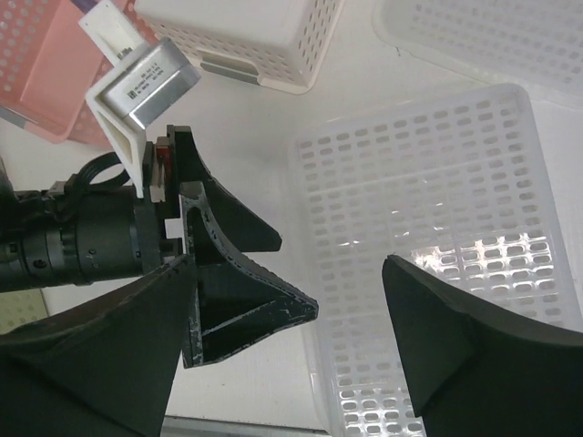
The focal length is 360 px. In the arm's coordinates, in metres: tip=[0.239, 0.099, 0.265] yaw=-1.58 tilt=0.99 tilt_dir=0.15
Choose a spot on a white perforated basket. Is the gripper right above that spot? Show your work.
White perforated basket: pixel (525, 43)
Spot straight below the gripper: (346, 257)
Error right in the picture: about 0.184 m
Error up in the picture: about 0.217 m
Picture right, in the arm's axes = (cos(yaw), sin(yaw)) = (cos(-1.58), sin(-1.58)) = (-0.009, -1.000)
Picture up, in the arm's axes = (-sin(yaw), cos(yaw)) = (1.000, -0.009)
Move = error right * picture right + error up * picture up = 0.184 * (-0.009, -1.000) + 0.217 * (1.000, -0.009) = (0.215, -0.186) m
New position = tip + move = (0.239, 0.099) + (0.215, -0.186) = (0.454, -0.087) m
Distance to move = sqrt(0.215^2 + (-0.186)^2) = 0.284 m
Lined up (within 0.02 m)? 0.284 >= 0.02, so no
